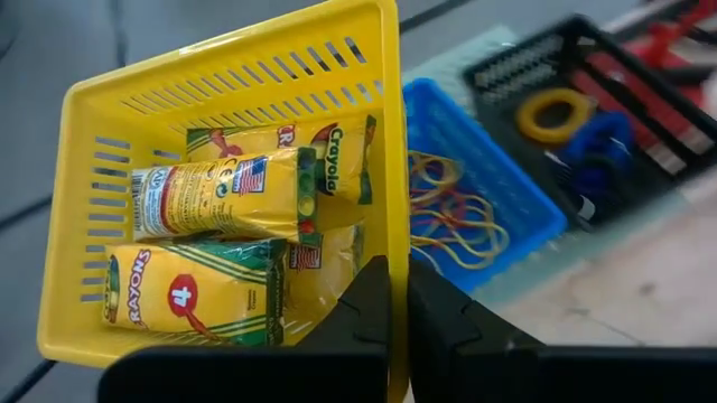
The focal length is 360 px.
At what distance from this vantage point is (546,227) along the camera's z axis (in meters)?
0.235

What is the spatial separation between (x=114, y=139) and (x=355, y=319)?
0.567 feet

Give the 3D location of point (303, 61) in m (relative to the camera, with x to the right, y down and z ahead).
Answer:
(-0.023, -0.056, 0.140)

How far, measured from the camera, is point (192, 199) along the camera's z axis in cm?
15.1

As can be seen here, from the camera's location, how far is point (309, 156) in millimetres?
145

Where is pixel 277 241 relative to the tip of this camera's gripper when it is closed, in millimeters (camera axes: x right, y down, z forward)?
(-43, -5, 30)

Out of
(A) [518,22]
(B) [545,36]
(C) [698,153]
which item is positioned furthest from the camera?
(A) [518,22]

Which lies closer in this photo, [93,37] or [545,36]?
[545,36]

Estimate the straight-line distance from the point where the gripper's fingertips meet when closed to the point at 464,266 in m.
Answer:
0.181

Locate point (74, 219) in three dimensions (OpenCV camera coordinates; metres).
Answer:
(-0.132, 0.007, 0.165)

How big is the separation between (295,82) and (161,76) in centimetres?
5.7

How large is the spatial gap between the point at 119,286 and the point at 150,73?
9.1 cm

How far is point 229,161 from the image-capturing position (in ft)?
0.493

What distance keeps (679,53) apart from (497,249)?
388mm

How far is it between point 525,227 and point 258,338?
208mm

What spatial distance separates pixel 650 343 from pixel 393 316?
0.406 metres

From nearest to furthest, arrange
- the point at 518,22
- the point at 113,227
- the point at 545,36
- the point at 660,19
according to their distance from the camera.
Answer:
the point at 113,227 < the point at 545,36 < the point at 660,19 < the point at 518,22

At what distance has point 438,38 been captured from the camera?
59.2 centimetres

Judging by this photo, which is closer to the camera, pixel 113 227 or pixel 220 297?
pixel 220 297

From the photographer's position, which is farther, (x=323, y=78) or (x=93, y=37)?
(x=93, y=37)

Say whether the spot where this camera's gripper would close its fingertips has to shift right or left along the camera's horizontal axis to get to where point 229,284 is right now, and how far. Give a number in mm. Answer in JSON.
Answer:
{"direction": "left", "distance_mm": 59}

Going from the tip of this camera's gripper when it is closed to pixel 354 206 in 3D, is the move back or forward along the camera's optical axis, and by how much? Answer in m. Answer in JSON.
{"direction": "forward", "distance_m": 0.045}

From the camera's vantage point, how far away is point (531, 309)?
392mm

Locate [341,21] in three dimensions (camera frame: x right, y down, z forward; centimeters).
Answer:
(-0.7, -6.2, 12.2)

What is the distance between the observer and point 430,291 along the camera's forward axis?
7.9 centimetres

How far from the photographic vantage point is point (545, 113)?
1.008ft

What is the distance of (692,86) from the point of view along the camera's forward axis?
43.8 centimetres
